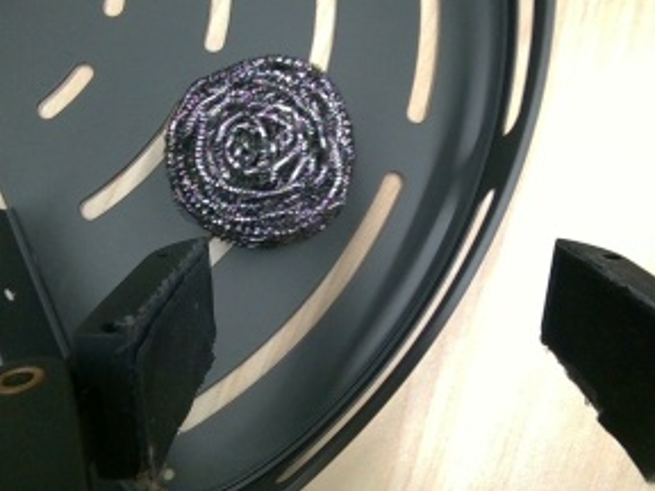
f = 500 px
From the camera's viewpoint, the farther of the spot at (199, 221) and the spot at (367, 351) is the spot at (367, 351).
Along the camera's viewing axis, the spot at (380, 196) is 18.2 cm out.
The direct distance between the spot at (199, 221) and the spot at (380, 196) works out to 6.8 cm.
